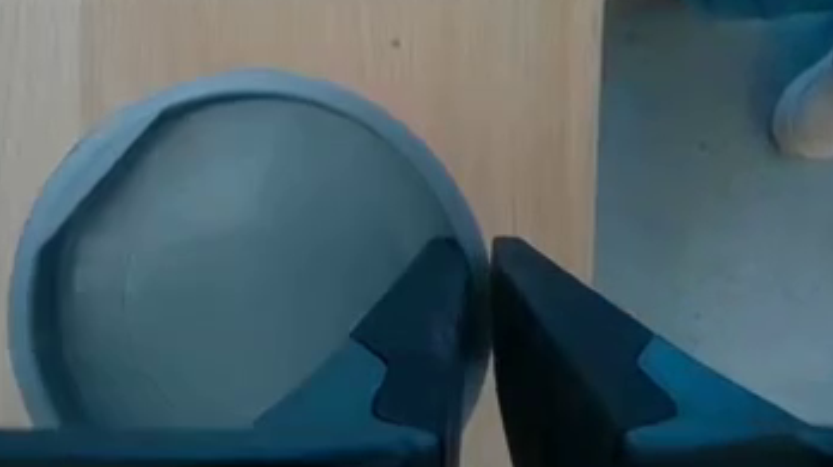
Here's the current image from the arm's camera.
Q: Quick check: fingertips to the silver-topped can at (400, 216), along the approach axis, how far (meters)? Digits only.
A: 0.007
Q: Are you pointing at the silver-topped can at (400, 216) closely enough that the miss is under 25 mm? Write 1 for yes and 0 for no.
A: 1
